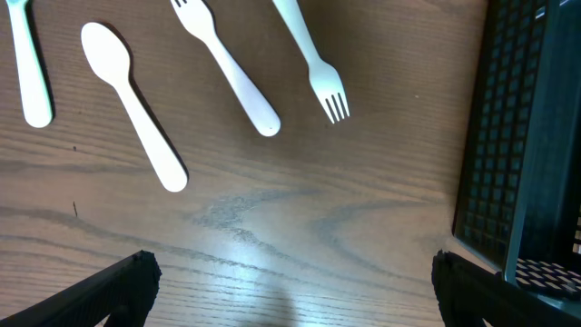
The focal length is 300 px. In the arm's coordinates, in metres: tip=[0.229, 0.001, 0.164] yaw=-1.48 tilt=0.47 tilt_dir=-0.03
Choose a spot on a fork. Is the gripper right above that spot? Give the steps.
Fork: at (325, 83)
Spot straight below the gripper: (279, 202)
Error right in the picture: about 0.038 m
Error up in the picture: about 0.107 m
Picture right, in the arm's axes = (cos(yaw), sin(yaw)) = (cos(-1.48), sin(-1.48)) = (0.091, -0.996)
Picture up, in the arm's axes = (-sin(yaw), cos(yaw)) = (0.996, 0.091)
Move = error right * picture right + error up * picture up = 0.038 * (0.091, -0.996) + 0.107 * (0.996, 0.091) = (0.110, -0.028) m
New position = tip + move = (0.229, 0.001) + (0.110, -0.028) = (0.339, -0.027) m
Length of the move = sqrt(0.110^2 + (-0.028)^2) = 0.114 m
Lined up (within 0.02 m)? 0.114 >= 0.02, so no
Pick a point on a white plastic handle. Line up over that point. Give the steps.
White plastic handle: at (170, 172)
Spot straight below the gripper: (279, 202)
Error right in the picture: about -0.099 m
Error up in the picture: about 0.026 m
Picture right, in the arm's axes = (cos(yaw), sin(yaw)) = (cos(-1.48), sin(-1.48)) = (0.091, -0.996)
Picture up, in the arm's axes = (-sin(yaw), cos(yaw)) = (0.996, 0.091)
Move = error right * picture right + error up * picture up = -0.099 * (0.091, -0.996) + 0.026 * (0.996, 0.091) = (0.017, 0.101) m
New position = tip + move = (0.229, 0.001) + (0.017, 0.101) = (0.246, 0.102) m
Length of the move = sqrt(0.017^2 + 0.101^2) = 0.102 m
Lined up already (within 0.02 m)? 0.102 >= 0.02, so no
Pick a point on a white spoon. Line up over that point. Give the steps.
White spoon: at (105, 51)
Spot straight below the gripper: (279, 202)
Error right in the picture: about -0.157 m
Error up in the picture: about 0.132 m
Picture right, in the arm's axes = (cos(yaw), sin(yaw)) = (cos(-1.48), sin(-1.48)) = (0.091, -0.996)
Picture up, in the arm's axes = (-sin(yaw), cos(yaw)) = (0.996, 0.091)
Move = error right * picture right + error up * picture up = -0.157 * (0.091, -0.996) + 0.132 * (0.996, 0.091) = (0.117, 0.168) m
New position = tip + move = (0.229, 0.001) + (0.117, 0.168) = (0.346, 0.169) m
Length of the move = sqrt(0.117^2 + 0.168^2) = 0.205 m
Lined up already (within 0.02 m)? 0.205 >= 0.02, so no
